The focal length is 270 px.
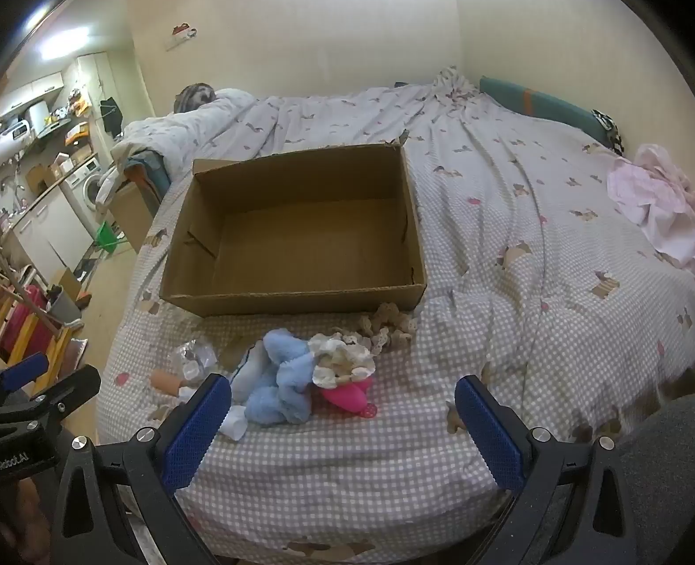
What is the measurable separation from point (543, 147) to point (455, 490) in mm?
999

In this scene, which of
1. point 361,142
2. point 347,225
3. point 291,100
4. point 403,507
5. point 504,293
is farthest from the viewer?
point 291,100

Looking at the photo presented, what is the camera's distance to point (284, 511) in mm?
164

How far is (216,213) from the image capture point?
379mm

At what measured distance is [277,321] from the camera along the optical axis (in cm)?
30.2

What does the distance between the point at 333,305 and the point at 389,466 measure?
6.46 inches

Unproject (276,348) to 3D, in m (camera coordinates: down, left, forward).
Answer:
(0.058, 0.062, 0.228)

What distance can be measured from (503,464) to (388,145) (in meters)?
0.33

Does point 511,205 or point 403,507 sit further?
point 511,205

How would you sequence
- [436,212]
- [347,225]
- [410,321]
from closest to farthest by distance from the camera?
[410,321]
[347,225]
[436,212]

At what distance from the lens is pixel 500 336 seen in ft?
0.79

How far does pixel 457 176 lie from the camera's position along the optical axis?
0.50 meters

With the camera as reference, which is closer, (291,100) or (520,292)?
(520,292)

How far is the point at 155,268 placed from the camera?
423 millimetres

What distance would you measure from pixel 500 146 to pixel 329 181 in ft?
2.01

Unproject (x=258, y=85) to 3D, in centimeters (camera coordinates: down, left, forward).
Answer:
(-125.7, 55.4, 132.3)

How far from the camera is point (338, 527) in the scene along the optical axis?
15.3 centimetres

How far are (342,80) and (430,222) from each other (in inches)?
61.29

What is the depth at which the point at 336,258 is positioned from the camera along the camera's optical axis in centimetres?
35.9

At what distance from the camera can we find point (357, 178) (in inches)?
13.83

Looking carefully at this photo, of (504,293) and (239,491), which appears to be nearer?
(239,491)

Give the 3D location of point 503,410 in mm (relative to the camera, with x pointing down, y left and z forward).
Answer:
(42, -53, 73)

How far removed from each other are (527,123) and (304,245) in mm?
1136
